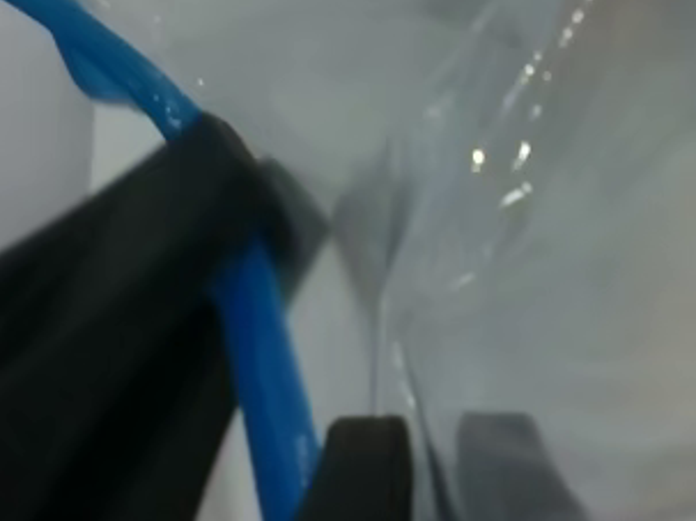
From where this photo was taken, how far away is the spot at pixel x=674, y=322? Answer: 29.1 cm
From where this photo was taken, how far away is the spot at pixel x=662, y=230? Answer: 29.7 cm
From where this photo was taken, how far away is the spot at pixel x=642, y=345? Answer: 29.3 cm
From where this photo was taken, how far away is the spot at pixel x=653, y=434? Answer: 28.9 cm
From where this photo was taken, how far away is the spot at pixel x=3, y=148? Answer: 84.2 cm
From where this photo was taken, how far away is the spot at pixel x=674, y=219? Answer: 29.7 cm
